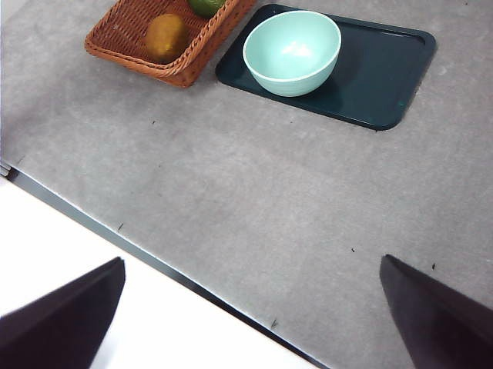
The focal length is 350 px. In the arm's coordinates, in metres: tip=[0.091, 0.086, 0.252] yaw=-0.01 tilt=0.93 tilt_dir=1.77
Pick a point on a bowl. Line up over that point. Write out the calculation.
Bowl: pixel (291, 49)
Going straight down, the gripper lands at: (319, 343)
Error right in the picture ≈ -0.003 m
Error up in the picture ≈ 0.360 m
Picture right, in the arm's axes = (cos(yaw), sin(yaw)) = (cos(-0.01), sin(-0.01)) = (1.000, -0.010)
Picture up, in the arm's axes = (-sin(yaw), cos(yaw)) = (0.010, 1.000)
Move = error right · picture right + error up · picture up = -0.003 · (1.000, -0.010) + 0.360 · (0.010, 1.000) = (0.001, 0.360) m
Target = tip + move = (0.091, 0.086) + (0.001, 0.360) = (0.092, 0.446) m
Distance to move = √(0.001² + 0.360²) = 0.360 m
Lined up to begin with (within 0.02 m)? 0.360 ≥ 0.02, so no
